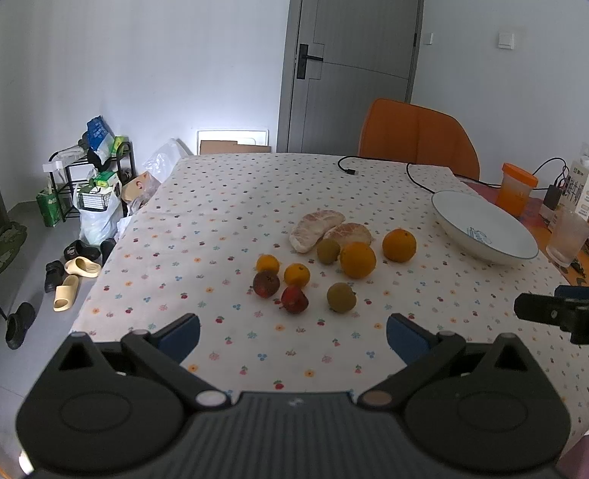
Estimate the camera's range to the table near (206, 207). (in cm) 40.4 cm
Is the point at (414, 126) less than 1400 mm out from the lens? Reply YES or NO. YES
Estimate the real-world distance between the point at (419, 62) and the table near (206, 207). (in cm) 186.8 cm
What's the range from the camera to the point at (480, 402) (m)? 0.048 m
